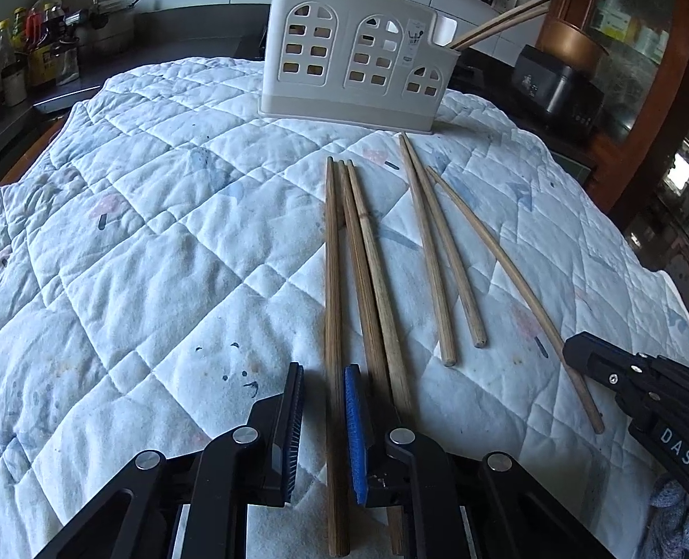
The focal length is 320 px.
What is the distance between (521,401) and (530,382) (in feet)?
0.048

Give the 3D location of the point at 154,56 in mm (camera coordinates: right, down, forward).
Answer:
(-448, -555, 536)

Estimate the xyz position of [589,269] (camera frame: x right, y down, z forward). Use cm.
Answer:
(23.4, -1.3, 24.0)

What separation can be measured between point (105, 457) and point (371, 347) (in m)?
0.120

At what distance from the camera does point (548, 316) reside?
17.7cm

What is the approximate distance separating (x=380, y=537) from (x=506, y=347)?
0.114 meters

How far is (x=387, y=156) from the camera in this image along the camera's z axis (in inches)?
10.37

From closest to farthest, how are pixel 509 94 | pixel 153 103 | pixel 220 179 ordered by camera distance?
pixel 220 179, pixel 153 103, pixel 509 94

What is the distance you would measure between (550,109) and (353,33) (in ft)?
2.795

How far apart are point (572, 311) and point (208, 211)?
257 mm

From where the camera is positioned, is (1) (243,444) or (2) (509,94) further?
(2) (509,94)

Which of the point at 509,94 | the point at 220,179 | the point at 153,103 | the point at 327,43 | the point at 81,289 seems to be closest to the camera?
the point at 81,289

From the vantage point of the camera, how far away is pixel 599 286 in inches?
8.90

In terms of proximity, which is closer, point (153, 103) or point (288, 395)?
point (288, 395)

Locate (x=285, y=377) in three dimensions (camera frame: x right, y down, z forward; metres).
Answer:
(-0.023, 0.039, 0.121)

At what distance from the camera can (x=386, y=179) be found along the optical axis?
237 mm

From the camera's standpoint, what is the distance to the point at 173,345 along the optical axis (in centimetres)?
11.9

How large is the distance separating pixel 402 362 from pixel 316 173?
0.486ft

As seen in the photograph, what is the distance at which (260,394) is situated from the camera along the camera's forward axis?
0.115 meters

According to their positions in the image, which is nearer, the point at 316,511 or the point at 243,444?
the point at 243,444

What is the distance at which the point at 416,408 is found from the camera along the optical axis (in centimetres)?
12.5

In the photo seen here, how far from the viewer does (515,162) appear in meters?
0.353

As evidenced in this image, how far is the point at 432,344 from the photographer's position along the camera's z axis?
0.482ft
